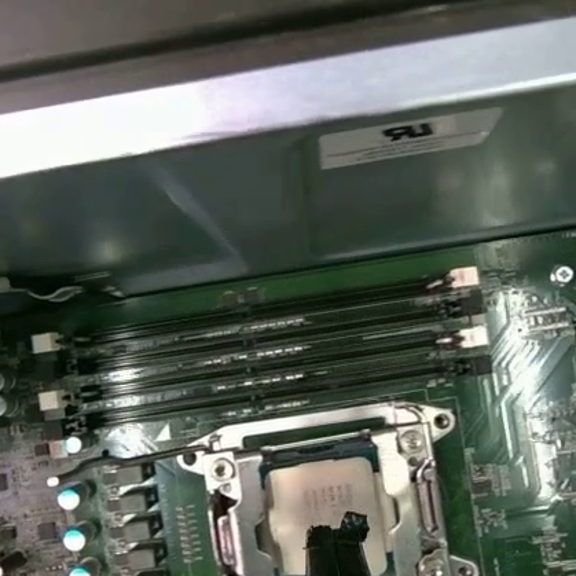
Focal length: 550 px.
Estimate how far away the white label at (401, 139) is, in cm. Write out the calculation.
Actual span ≈ 3.1 cm
Edge pixels: (321, 152), (495, 124)
Span in the image = √((495 − 321)² + (152 − 124)²) = 176 px
Depth = focal length × actual span / span in the image = 550 × 3.1 / 176 = 9.7 cm
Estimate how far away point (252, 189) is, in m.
0.112
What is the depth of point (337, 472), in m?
0.197
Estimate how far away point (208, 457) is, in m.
0.204
